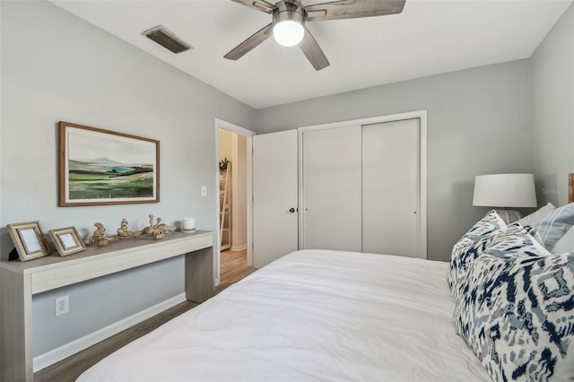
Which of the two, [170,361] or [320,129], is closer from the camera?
[170,361]

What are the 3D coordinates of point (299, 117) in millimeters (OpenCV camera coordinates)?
(178, -1086, 3551)

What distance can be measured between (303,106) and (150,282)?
2.88 meters

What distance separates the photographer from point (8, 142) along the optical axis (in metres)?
1.48

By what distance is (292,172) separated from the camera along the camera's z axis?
3.48 metres

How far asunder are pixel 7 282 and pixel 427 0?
124 inches

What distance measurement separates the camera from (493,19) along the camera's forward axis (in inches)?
73.4

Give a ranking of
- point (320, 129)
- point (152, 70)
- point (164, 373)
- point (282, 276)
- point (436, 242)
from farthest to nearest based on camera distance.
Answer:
point (320, 129), point (436, 242), point (152, 70), point (282, 276), point (164, 373)

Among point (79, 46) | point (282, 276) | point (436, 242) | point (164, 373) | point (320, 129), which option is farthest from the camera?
point (320, 129)

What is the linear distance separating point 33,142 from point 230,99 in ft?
7.02

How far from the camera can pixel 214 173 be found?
119 inches

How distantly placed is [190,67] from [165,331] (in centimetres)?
253

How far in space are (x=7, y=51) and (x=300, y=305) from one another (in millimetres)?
2272

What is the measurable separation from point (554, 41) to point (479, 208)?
1505 mm

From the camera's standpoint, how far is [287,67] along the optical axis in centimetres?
258

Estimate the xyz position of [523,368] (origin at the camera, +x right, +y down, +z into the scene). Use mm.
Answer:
(522, 393, 534)

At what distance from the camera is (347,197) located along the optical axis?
3.21 m

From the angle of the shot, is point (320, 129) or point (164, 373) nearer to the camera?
point (164, 373)

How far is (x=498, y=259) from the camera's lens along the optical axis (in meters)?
0.78

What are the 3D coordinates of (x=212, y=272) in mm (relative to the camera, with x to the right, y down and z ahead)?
(-775, 840, 2504)

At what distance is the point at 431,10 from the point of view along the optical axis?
1.77m

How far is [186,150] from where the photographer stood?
2.66m

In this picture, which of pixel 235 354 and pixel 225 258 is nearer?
pixel 235 354
